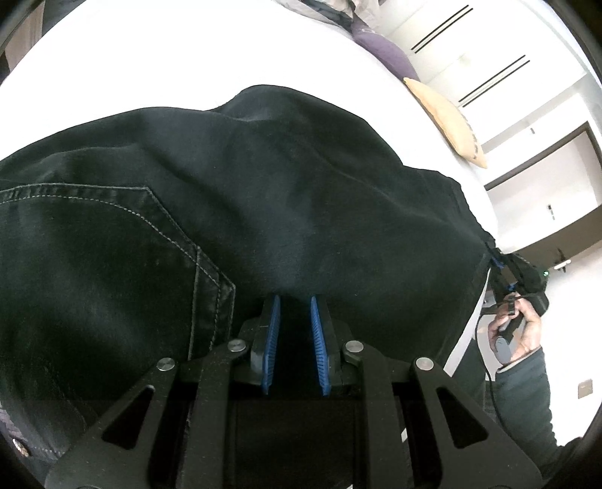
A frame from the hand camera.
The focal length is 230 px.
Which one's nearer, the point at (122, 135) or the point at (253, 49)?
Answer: the point at (122, 135)
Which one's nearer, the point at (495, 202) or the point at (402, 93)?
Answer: the point at (402, 93)
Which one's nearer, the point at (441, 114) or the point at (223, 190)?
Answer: the point at (223, 190)
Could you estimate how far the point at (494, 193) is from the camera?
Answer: 62.8in
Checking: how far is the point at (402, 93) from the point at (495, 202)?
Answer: 73.1in
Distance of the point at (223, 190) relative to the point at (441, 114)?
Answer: 36.4in
